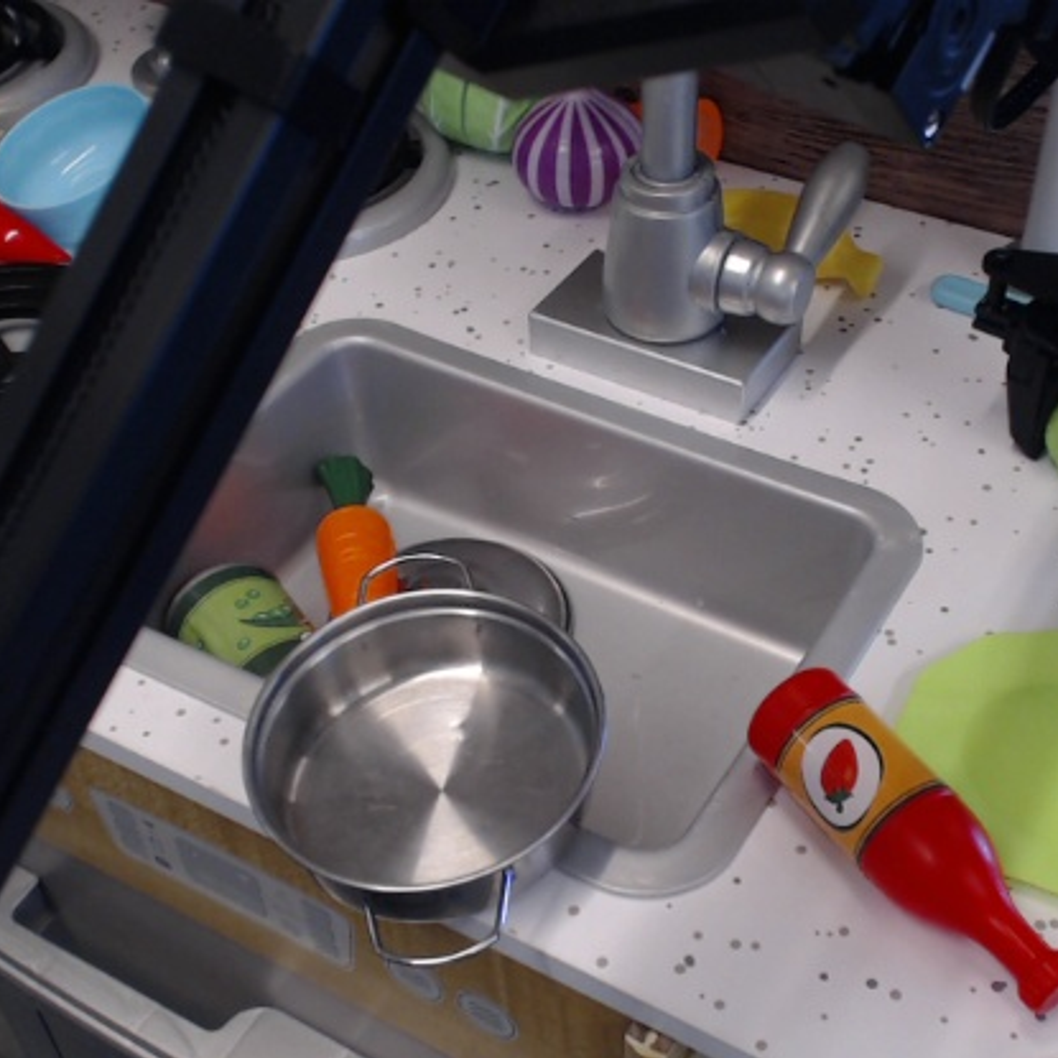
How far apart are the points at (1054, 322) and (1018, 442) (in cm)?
4.7
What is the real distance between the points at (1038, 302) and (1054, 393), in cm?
3.7
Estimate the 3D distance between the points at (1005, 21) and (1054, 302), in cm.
20.1
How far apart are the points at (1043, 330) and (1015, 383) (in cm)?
2.1
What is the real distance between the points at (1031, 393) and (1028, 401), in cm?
0.4
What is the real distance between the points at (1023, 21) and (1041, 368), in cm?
21.0
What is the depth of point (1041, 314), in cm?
50.5
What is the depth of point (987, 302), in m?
0.52
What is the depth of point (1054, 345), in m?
0.51
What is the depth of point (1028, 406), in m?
0.52
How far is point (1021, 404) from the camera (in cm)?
52.3
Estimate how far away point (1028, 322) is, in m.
0.51
